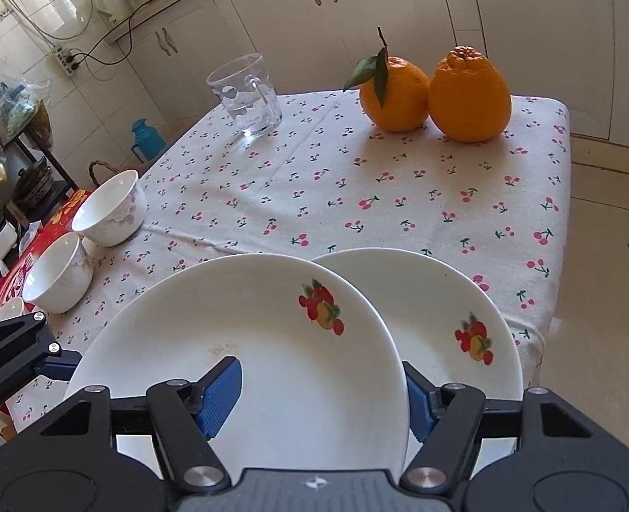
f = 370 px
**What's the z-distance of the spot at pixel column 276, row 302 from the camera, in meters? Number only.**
0.176

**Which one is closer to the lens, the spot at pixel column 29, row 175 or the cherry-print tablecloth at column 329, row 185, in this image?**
cherry-print tablecloth at column 329, row 185

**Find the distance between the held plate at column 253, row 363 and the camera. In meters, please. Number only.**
0.171

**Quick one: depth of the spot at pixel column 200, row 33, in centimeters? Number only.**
131.3

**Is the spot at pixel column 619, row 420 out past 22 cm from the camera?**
yep

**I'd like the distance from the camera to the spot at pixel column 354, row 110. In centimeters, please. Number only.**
44.4

